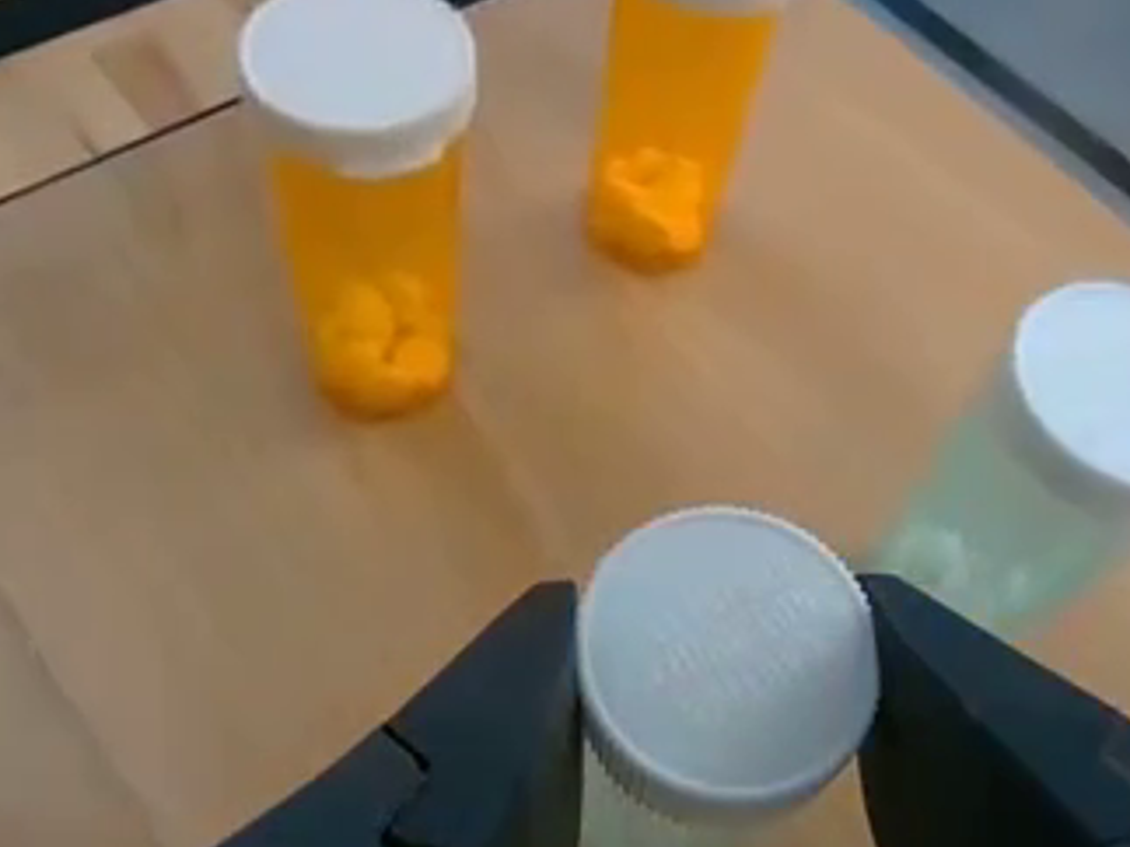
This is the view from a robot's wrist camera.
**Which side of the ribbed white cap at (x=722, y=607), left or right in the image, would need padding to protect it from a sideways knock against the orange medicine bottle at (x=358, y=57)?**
left

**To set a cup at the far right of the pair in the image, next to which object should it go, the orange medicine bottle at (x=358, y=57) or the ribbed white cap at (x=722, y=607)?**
the ribbed white cap

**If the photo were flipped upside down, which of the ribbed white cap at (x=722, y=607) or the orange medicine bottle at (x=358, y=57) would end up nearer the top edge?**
the ribbed white cap

